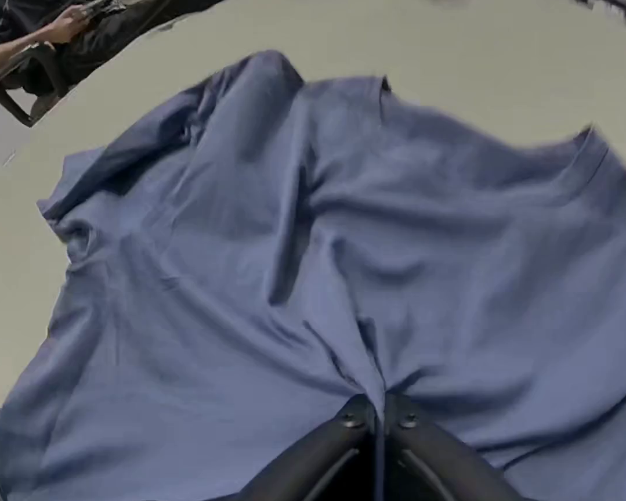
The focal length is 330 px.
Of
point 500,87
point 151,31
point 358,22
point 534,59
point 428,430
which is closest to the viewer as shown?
point 428,430

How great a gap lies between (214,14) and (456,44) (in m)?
0.50

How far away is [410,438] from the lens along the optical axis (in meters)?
0.08

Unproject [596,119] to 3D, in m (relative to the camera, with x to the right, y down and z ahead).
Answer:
(0.302, -0.151, 0.249)

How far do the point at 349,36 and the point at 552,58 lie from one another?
29.5 centimetres

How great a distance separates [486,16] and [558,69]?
8.37 inches

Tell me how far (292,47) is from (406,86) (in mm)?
184

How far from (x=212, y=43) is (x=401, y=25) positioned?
0.960 ft

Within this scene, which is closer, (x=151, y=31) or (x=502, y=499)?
(x=502, y=499)

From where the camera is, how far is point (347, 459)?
74 millimetres

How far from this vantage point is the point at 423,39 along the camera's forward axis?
1.204ft

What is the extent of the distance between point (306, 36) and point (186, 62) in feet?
0.58

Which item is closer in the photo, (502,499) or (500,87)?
(502,499)

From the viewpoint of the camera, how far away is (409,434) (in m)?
0.08

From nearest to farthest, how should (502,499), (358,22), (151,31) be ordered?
(502,499) → (358,22) → (151,31)

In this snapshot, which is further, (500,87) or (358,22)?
(358,22)

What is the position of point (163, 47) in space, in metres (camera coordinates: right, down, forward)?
(-0.283, -0.354, 0.489)

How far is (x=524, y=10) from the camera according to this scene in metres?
0.47

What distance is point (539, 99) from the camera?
0.27 metres

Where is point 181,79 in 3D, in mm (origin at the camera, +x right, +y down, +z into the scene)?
(-183, -221, 385)

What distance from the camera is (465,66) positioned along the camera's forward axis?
31.5 cm

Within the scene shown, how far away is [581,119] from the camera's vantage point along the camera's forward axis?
248 millimetres

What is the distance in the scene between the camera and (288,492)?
0.197ft
